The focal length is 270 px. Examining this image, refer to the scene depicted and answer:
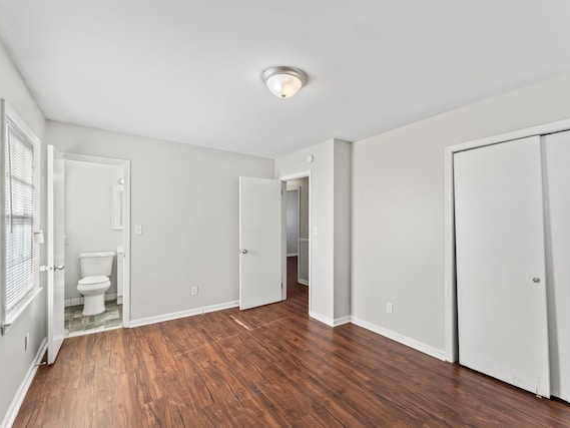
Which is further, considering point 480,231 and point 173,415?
point 480,231

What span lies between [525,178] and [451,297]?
1.20m

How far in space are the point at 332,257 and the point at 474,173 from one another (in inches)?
71.7

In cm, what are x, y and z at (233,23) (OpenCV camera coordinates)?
(-28, -105, 151)

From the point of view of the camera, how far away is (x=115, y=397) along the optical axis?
212 centimetres

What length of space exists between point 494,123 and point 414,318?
2.02 metres

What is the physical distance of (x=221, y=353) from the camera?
279cm

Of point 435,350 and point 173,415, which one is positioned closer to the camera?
point 173,415

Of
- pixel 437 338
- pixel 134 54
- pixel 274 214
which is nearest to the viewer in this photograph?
pixel 134 54

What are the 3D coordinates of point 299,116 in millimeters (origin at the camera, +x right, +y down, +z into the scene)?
(150, -1009, 2837)

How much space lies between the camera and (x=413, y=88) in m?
2.19

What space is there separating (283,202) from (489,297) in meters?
3.06

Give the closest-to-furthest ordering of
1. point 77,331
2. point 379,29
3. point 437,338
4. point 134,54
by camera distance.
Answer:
point 379,29
point 134,54
point 437,338
point 77,331

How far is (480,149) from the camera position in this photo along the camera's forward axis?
2.40 meters

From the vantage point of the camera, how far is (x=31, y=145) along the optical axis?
246 centimetres

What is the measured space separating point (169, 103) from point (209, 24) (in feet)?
4.02

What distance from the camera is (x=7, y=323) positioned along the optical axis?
1.78 metres

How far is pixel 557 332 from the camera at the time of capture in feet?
6.51

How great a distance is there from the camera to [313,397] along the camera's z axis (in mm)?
2078

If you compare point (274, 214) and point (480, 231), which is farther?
point (274, 214)

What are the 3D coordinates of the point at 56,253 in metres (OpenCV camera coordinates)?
(-2.13, 0.37, 2.63)

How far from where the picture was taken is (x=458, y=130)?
2.54m

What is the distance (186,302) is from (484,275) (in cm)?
352
